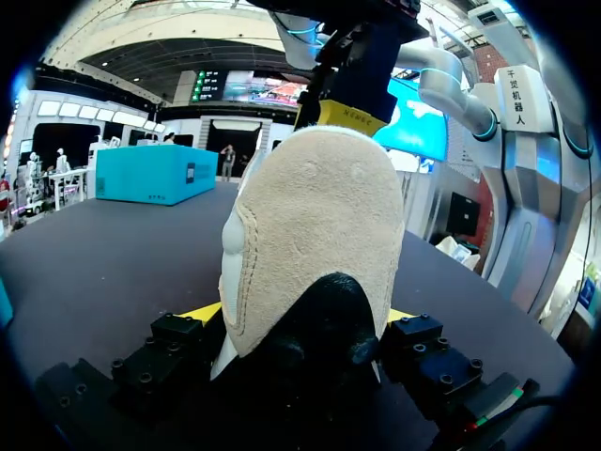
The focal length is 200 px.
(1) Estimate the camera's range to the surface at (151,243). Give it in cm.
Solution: 20
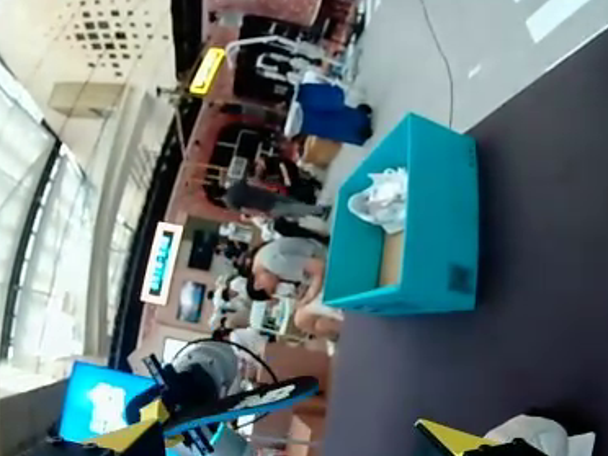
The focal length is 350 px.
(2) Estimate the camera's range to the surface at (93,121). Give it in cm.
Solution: 537
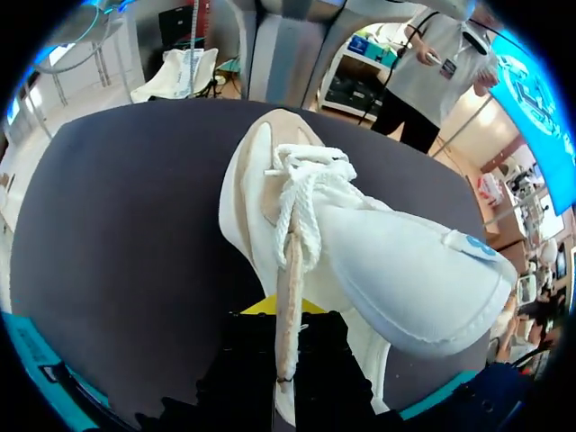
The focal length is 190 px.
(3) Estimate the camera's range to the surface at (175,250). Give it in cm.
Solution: 22
